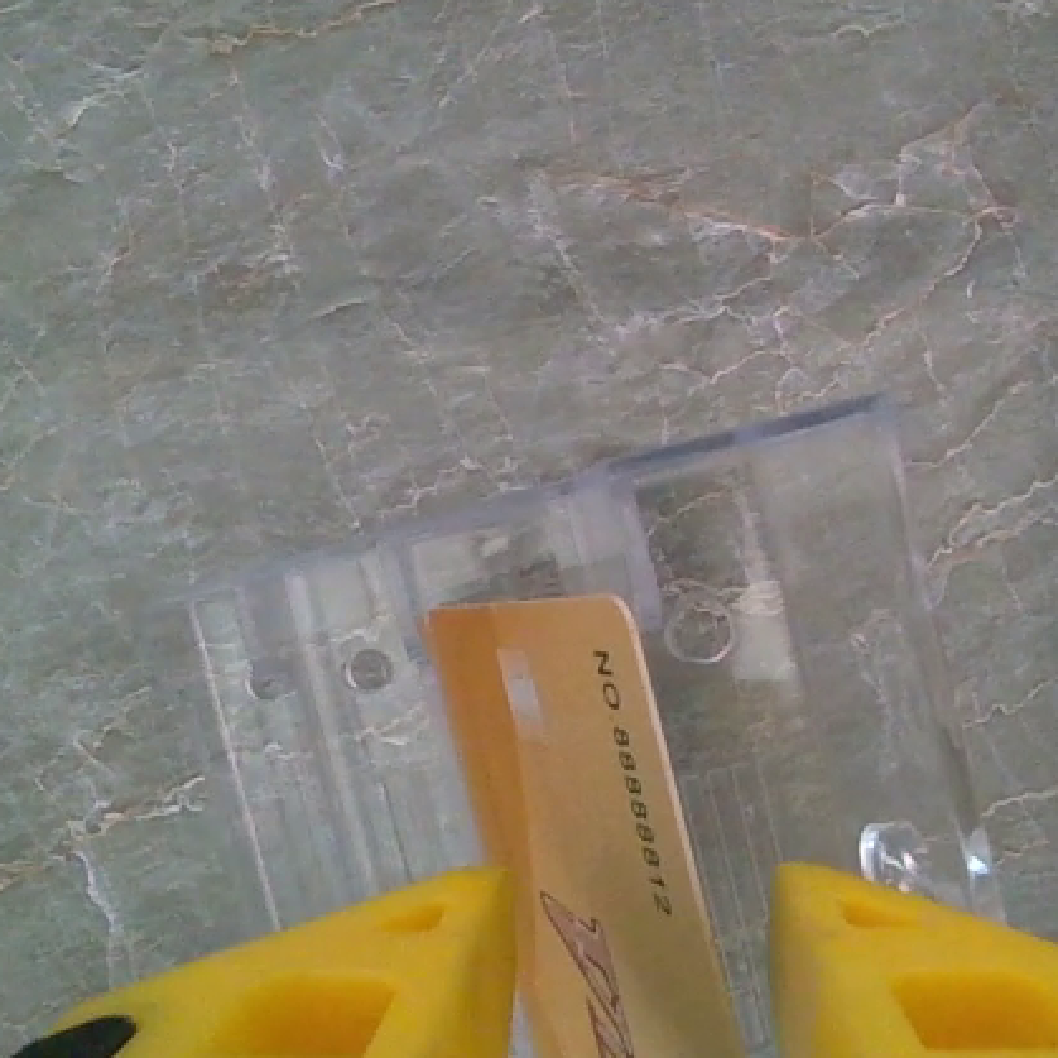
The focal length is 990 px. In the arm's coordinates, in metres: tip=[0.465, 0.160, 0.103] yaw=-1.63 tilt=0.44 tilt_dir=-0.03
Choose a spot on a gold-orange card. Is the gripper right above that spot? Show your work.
Gold-orange card: pixel (579, 776)
Spot straight below the gripper: (642, 910)
Error right in the picture ≈ -0.006 m
Error up in the picture ≈ 0.011 m
Picture right, in the arm's axes = (cos(yaw), sin(yaw)) = (cos(-1.63), sin(-1.63)) = (-0.059, -0.998)
Picture up, in the arm's axes = (-sin(yaw), cos(yaw)) = (0.998, -0.059)
Move = error right × picture right + error up × picture up = -0.006 × (-0.059, -0.998) + 0.011 × (0.998, -0.059) = (0.011, 0.005) m
Target = tip + move = (0.465, 0.160) + (0.011, 0.005) = (0.476, 0.165) m
Distance to move = √(0.011² + 0.005²) = 0.012 m
Lined up (within 0.02 m)? 0.012 < 0.02, so yes
